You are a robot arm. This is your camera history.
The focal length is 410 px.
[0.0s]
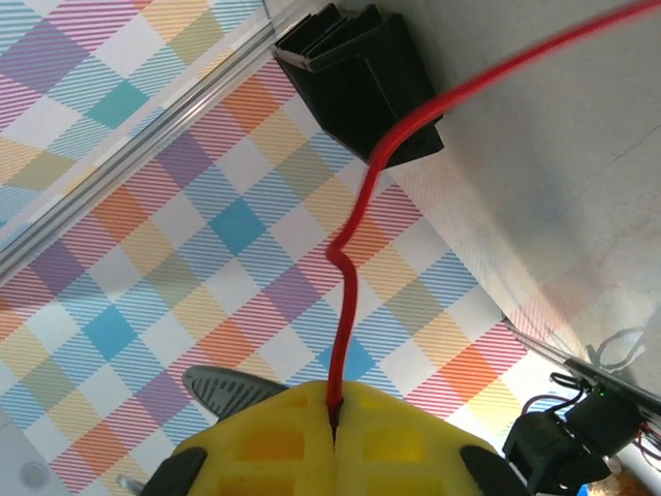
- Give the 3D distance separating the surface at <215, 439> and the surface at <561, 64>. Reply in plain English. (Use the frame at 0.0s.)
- The distance of the surface at <215, 439> from the surface at <561, 64> is about 24.0 centimetres.
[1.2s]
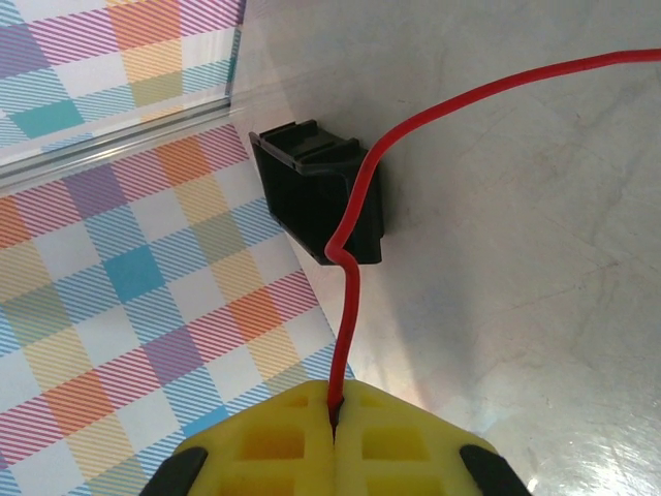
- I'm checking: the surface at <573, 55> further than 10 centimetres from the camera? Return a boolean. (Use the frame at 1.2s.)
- True
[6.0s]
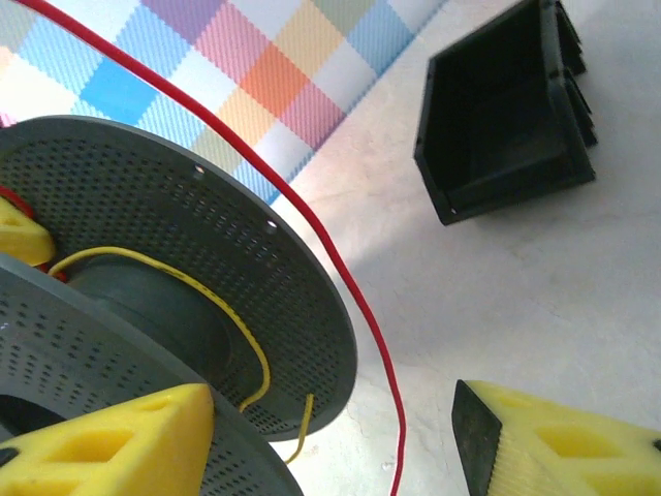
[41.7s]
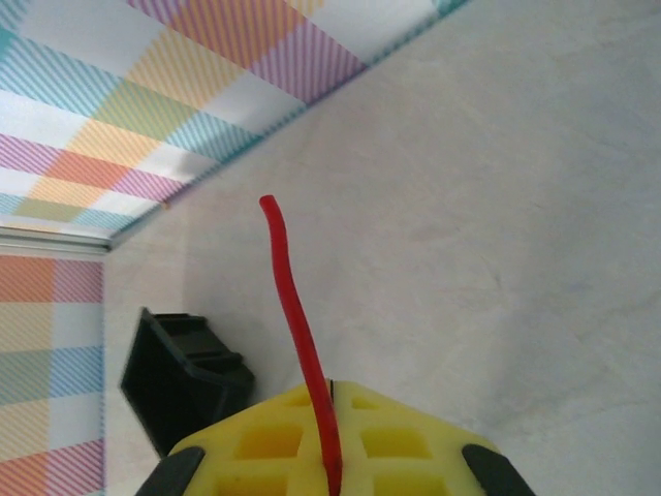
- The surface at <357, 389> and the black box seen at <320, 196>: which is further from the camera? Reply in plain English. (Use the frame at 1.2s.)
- Out of the surface at <357, 389> and the black box seen at <320, 196>, the one further from the camera is the black box seen at <320, 196>.
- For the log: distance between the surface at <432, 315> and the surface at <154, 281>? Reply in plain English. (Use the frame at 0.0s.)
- The distance from the surface at <432, 315> to the surface at <154, 281> is 57.3 centimetres.
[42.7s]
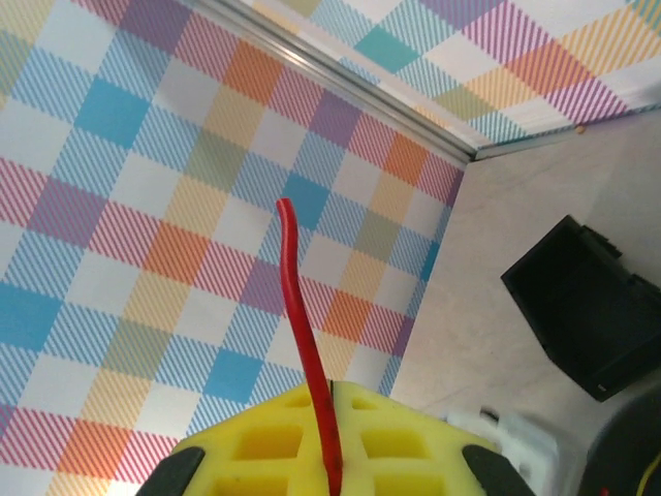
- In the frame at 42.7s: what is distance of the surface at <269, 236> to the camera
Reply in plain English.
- The depth of the surface at <269, 236> is 75.8 centimetres.
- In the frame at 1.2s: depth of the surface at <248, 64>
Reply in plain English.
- From where the picture was taken, the surface at <248, 64> is about 61.8 centimetres away.
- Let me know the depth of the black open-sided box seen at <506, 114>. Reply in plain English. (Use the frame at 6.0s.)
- Relative to the camera, the black open-sided box seen at <506, 114> sits at a depth of 40.7 centimetres.
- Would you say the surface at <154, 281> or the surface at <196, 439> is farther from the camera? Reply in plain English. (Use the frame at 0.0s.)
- Between the surface at <154, 281> and the surface at <196, 439>, the one lying at greater depth is the surface at <154, 281>.
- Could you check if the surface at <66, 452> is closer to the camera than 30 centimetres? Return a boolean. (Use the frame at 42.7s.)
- False
